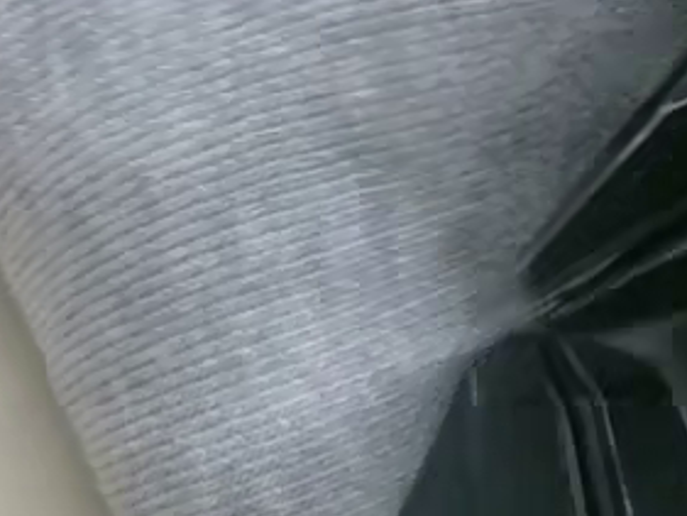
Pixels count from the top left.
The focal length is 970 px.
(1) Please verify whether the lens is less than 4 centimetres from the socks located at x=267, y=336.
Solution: nope
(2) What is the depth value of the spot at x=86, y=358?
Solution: around 7.9 centimetres
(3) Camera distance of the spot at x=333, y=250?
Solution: around 8.5 centimetres
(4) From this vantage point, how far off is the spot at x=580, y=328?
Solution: around 9.2 centimetres
